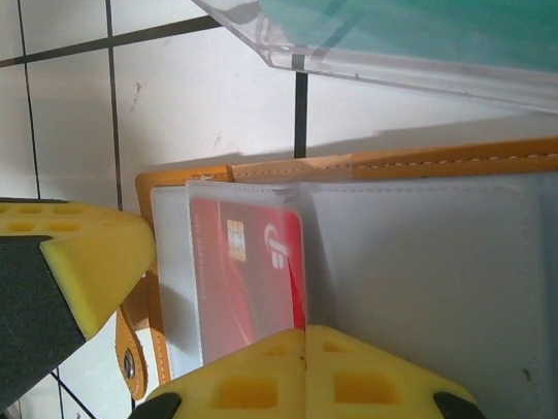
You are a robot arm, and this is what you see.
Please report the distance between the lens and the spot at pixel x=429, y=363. 7.4 centimetres
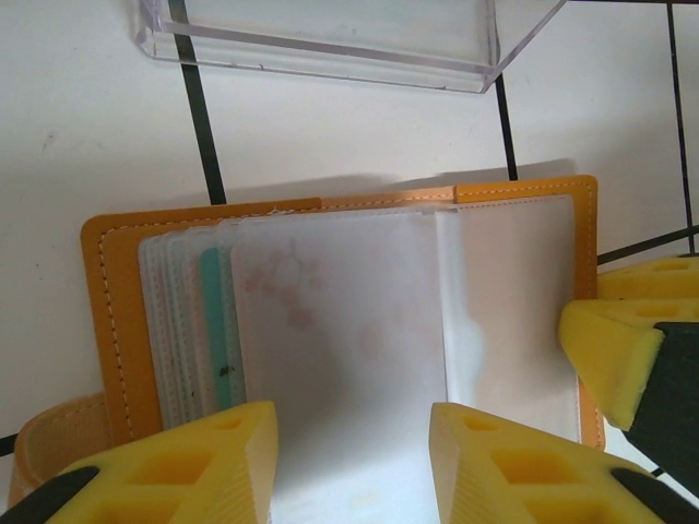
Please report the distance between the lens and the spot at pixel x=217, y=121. 11.0 centimetres
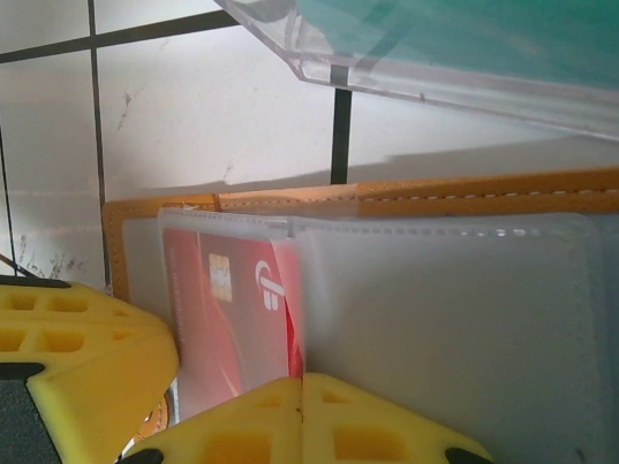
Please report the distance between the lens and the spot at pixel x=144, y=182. 13.6 centimetres
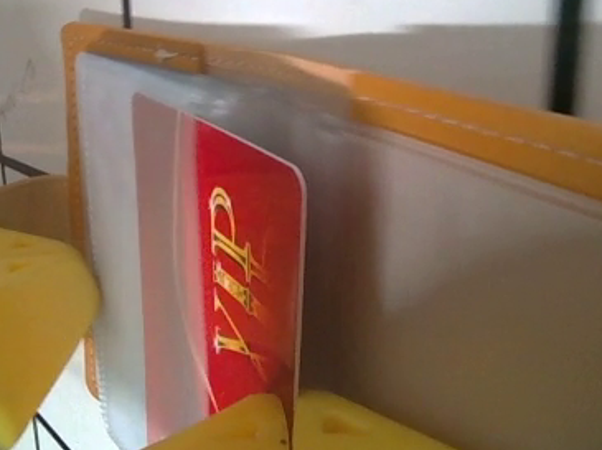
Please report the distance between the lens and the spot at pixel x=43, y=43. 17.6 centimetres
